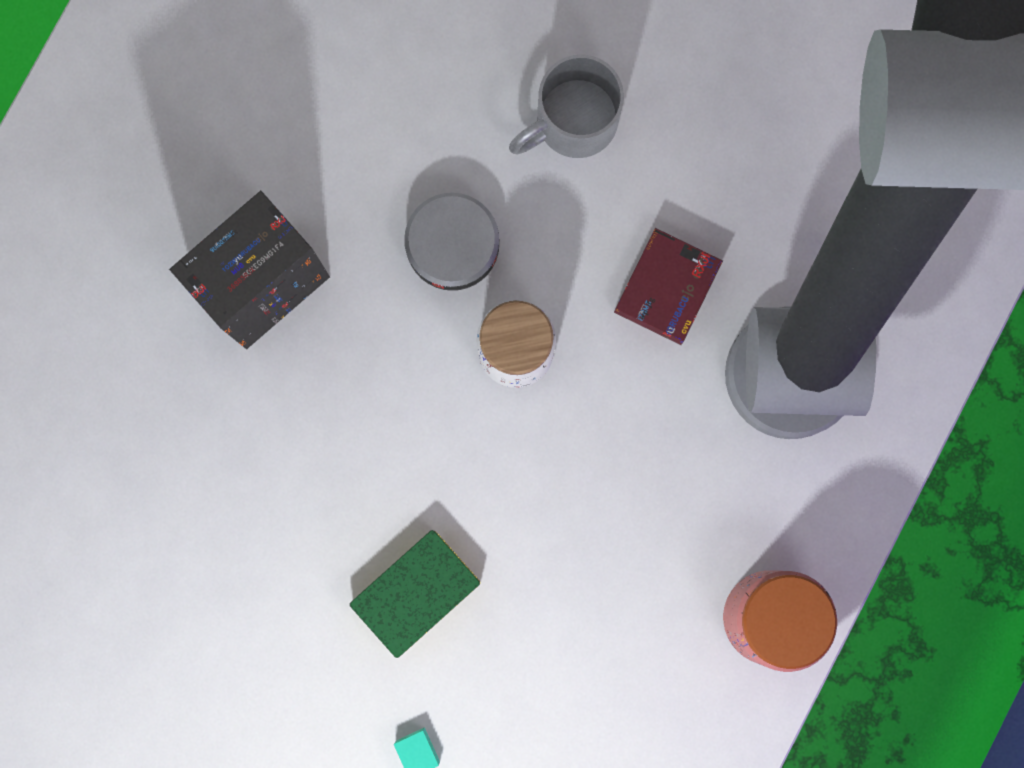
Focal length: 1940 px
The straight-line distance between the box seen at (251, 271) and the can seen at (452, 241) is 0.21 m.
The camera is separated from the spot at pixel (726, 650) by 1.74 m.
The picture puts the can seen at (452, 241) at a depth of 1.73 m.
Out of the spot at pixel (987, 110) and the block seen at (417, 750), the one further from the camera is the block seen at (417, 750).
